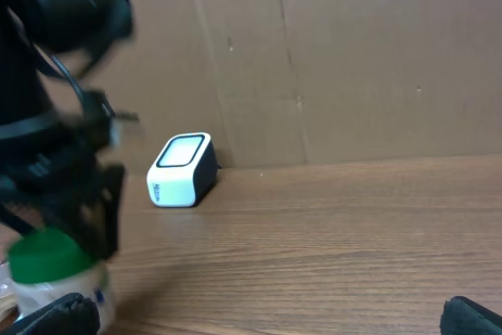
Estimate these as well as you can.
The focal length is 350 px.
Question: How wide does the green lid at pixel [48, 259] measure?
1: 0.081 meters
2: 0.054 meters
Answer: 2

